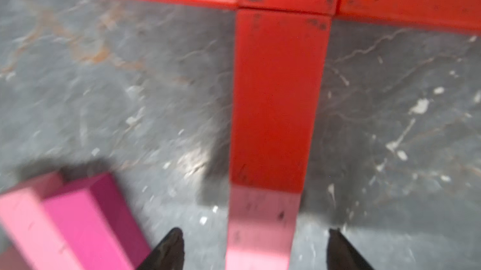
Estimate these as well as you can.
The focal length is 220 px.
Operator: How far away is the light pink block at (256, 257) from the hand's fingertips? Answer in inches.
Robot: 0.4in
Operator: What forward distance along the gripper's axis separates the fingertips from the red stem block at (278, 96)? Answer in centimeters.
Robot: 0.9cm
